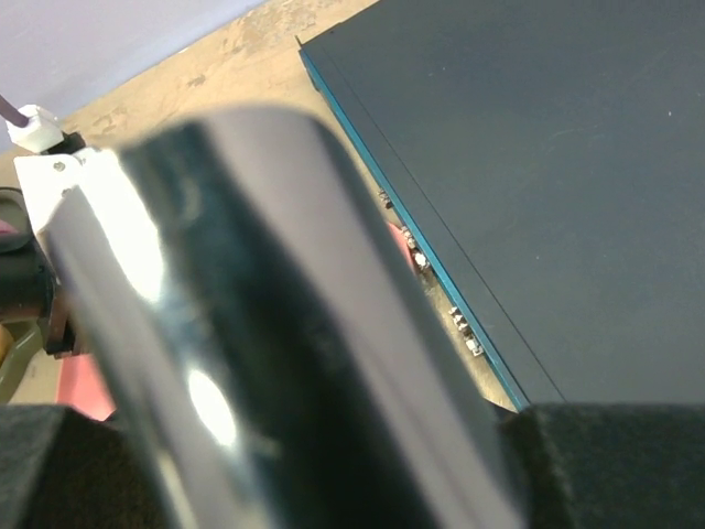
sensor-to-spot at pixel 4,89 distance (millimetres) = 559
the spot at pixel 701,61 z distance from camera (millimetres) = 320
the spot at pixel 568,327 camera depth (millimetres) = 269
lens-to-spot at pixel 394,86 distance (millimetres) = 382
